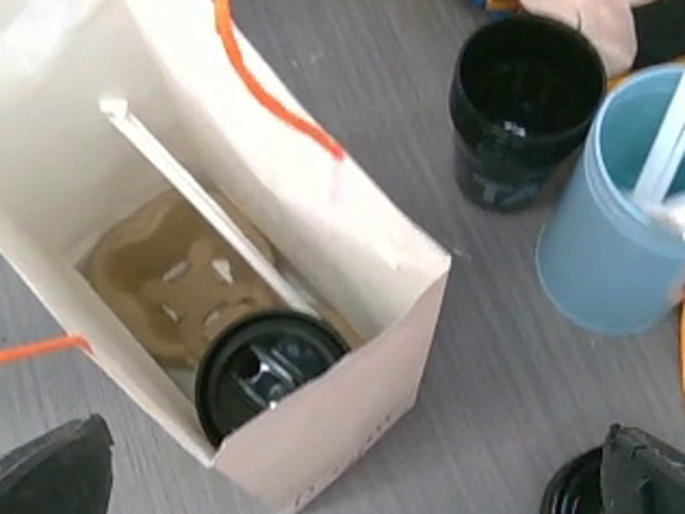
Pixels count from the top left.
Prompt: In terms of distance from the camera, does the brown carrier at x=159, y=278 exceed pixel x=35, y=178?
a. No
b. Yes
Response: b

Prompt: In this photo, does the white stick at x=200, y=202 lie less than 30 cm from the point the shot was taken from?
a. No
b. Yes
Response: a

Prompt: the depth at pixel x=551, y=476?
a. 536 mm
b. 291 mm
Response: a

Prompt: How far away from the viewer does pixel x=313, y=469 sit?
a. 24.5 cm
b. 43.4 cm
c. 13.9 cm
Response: b

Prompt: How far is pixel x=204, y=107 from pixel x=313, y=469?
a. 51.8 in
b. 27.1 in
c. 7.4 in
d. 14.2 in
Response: c

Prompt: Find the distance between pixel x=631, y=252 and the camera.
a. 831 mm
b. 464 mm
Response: b

